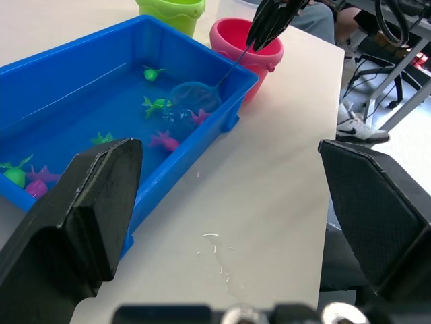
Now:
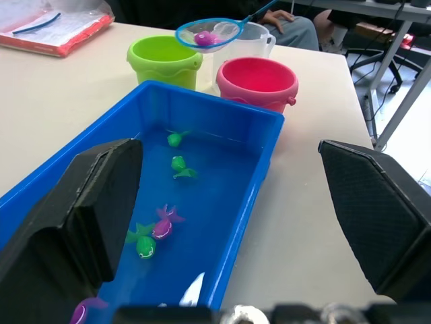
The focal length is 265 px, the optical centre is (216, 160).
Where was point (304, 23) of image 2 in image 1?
[323, 10]
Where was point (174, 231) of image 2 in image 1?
hidden
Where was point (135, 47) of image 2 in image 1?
out of view
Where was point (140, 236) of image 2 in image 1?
hidden
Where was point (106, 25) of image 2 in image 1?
out of view
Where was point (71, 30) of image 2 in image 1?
out of view
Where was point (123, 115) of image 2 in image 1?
[114, 38]
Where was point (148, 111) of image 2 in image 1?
[139, 43]
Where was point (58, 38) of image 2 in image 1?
out of view
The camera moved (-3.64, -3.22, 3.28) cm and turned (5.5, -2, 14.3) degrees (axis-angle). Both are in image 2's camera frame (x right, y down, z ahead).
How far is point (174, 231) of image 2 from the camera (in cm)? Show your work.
In image 1: hidden, so can't triangulate
Depth by eye ≈ 25.9 cm
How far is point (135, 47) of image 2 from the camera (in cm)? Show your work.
In image 1: out of view, so can't triangulate
Depth by eye ≈ 39.7 cm
